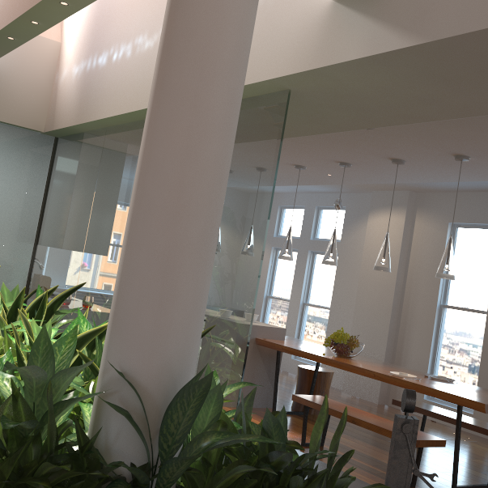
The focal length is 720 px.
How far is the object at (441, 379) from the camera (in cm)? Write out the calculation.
Edge pixels: (428, 376), (455, 381)
Physical size ~ 23.3 cm
Size in the image = sqrt((455 - 428)**2 + (381 - 376)**2) = 27 px
Distance from the camera = focal length * physical size / size in the image = 720 * 23.3 / 27 = 621.3 cm
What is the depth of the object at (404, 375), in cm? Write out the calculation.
Edge pixels: (390, 372), (418, 378)
Physical size ~ 23.4 cm
Size in the image = sqrt((418 - 390)**2 + (378 - 372)**2) = 29 px
Distance from the camera = focal length * physical size / size in the image = 720 * 23.4 / 29 = 581.0 cm
